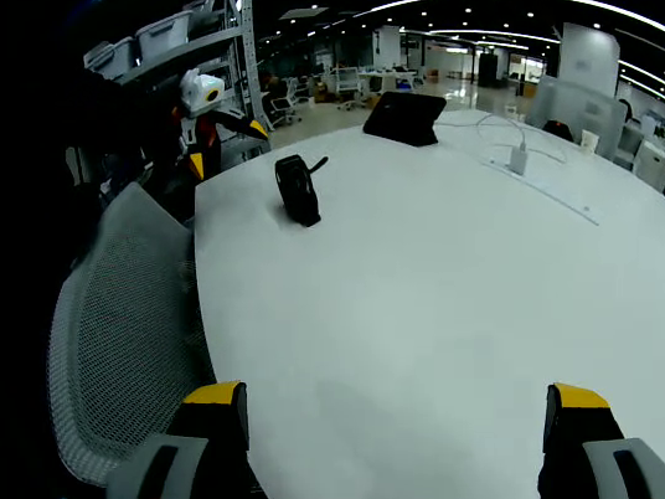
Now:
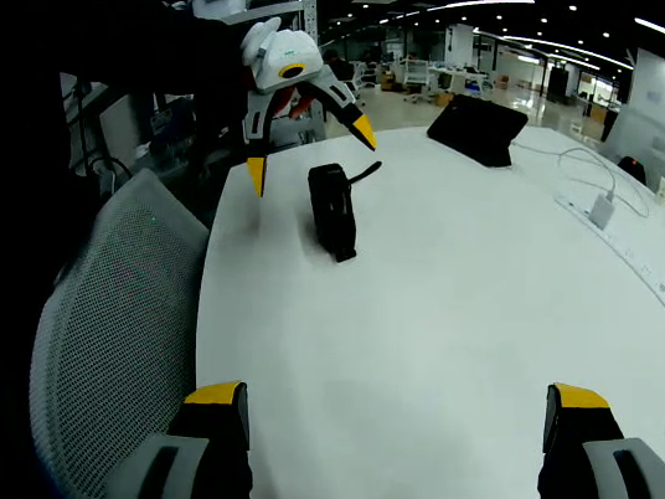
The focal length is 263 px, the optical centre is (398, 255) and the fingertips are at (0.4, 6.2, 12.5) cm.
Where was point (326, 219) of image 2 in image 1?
[292, 197]
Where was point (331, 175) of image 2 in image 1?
[294, 162]
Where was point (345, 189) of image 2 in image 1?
[306, 172]
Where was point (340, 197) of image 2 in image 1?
[303, 176]
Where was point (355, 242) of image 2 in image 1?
[318, 213]
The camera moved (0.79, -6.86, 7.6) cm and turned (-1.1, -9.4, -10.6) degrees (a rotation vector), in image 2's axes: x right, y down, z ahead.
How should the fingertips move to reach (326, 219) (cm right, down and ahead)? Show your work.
In image 1: (292, 197)
Lens distortion: too large to triangulate
Estimated depth ≈ 28.1 cm
Right of the camera ≈ -8.0 cm
Down from the camera ≈ -4.0 cm
From the fingertips = (right, down, depth) − fingertips = (-8.0, -4.0, 28.1) − (0.4, 6.2, 12.5) = (-8.4, -10.2, 15.6) cm
Is that point where the fingertips would close? no
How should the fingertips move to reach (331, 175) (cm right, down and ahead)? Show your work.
In image 1: (294, 162)
Lens distortion: too large to triangulate
Estimated depth ≈ 27.1 cm
Right of the camera ≈ -7.3 cm
Down from the camera ≈ -8.7 cm
From the fingertips = (right, down, depth) − fingertips = (-7.3, -8.7, 27.1) − (0.4, 6.2, 12.5) = (-7.7, -14.9, 14.6) cm
Is that point where the fingertips would close? no
